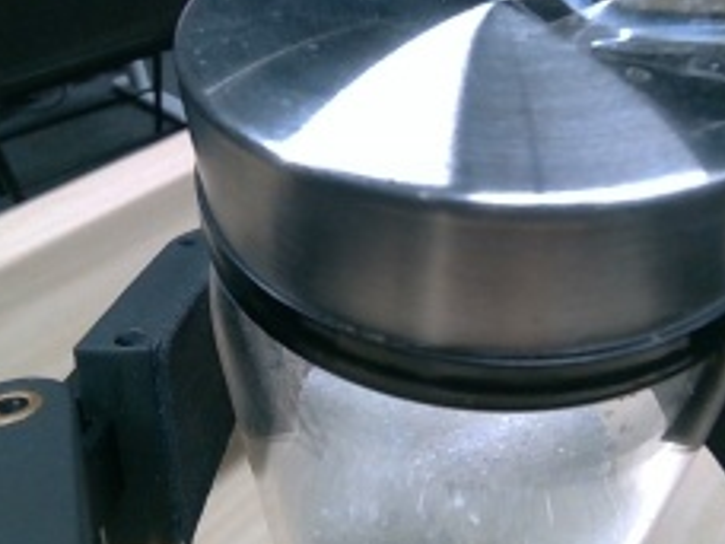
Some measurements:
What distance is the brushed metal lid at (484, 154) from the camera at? about 5.2 centimetres
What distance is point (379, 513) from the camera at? about 7.5 centimetres
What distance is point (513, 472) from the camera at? about 6.8 centimetres
